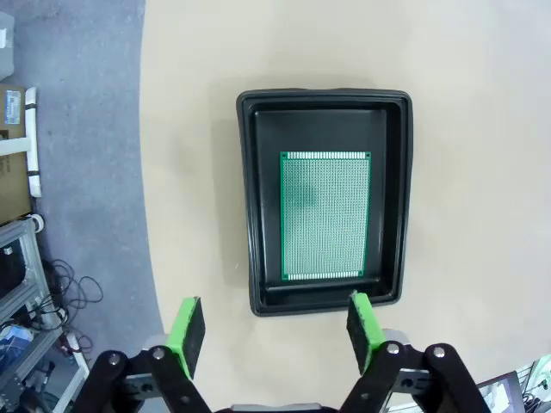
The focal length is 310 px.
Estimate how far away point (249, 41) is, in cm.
23.3
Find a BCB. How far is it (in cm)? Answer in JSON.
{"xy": [326, 216], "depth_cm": 27.5}
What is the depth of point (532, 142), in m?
0.264
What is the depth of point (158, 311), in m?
1.283
